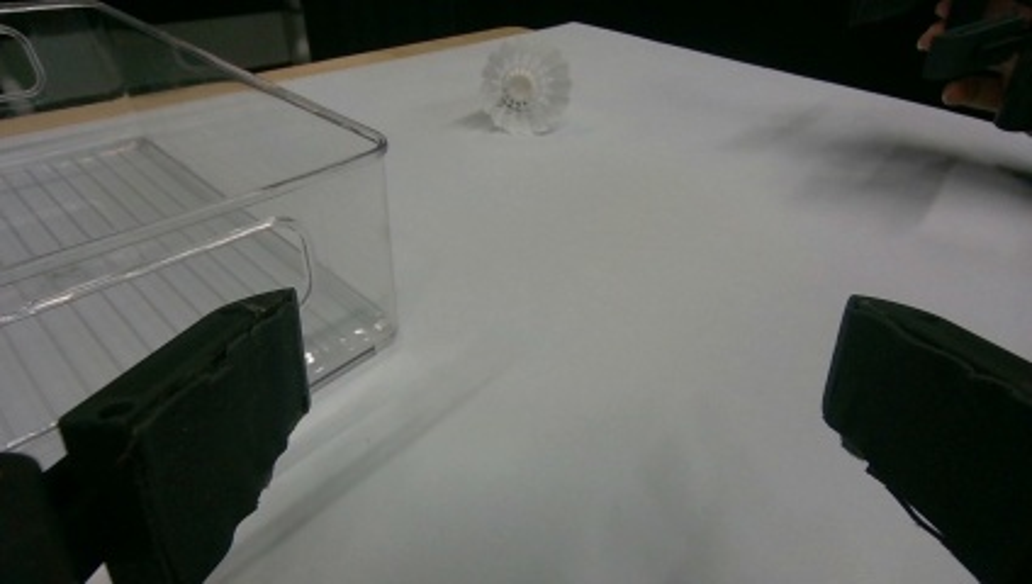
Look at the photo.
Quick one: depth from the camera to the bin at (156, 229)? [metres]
0.118 m
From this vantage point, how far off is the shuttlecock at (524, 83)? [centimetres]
37.0 cm
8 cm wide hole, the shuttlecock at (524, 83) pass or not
yep
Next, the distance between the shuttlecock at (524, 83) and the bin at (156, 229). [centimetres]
29.8 cm
